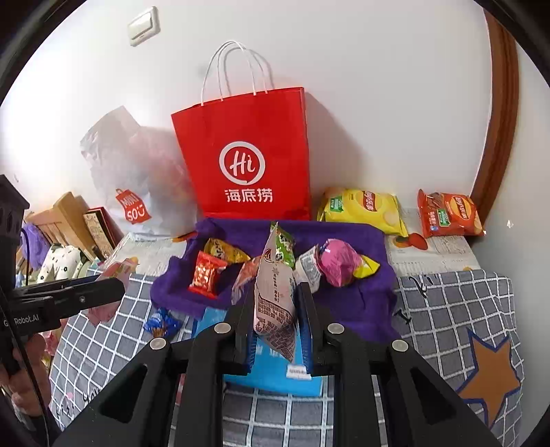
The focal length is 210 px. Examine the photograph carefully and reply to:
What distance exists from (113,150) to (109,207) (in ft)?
0.643

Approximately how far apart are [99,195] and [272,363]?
52.9 centimetres

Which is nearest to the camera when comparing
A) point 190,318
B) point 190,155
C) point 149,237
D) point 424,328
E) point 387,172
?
point 424,328

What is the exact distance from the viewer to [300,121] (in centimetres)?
28.1

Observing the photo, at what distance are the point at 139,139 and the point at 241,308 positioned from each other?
41.1 centimetres

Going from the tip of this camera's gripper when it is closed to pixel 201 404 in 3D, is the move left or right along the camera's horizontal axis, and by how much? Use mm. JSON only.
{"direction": "left", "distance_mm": 22}

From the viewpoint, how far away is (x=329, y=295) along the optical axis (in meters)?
0.301

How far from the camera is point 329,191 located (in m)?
0.451

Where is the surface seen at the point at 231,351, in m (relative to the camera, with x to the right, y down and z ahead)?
(-0.018, 0.044, 0.070)

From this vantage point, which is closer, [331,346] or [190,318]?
[331,346]

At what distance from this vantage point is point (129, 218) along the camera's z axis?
409 millimetres

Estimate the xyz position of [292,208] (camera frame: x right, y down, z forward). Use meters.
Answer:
(0.025, -0.048, 0.389)

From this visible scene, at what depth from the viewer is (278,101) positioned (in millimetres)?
265

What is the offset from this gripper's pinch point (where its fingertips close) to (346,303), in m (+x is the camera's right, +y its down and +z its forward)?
(0.096, 0.063, 0.157)

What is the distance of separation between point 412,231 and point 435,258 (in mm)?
85

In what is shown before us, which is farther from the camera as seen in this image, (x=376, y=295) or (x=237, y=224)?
(x=237, y=224)

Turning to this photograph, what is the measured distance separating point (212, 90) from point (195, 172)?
17.6cm

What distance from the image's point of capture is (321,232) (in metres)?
0.393

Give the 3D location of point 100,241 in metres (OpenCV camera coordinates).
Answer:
(-0.771, 0.030, 0.670)

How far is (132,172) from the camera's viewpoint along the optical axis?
324 mm

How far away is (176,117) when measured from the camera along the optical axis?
0.966ft

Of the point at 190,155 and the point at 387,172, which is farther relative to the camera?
the point at 387,172

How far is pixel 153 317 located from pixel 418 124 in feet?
2.023

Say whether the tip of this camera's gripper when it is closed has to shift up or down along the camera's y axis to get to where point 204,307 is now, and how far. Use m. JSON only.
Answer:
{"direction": "down", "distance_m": 0.066}

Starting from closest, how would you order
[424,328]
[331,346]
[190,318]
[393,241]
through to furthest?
[331,346], [424,328], [190,318], [393,241]

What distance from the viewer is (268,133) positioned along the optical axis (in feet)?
0.997

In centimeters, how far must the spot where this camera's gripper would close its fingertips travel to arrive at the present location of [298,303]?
3.2
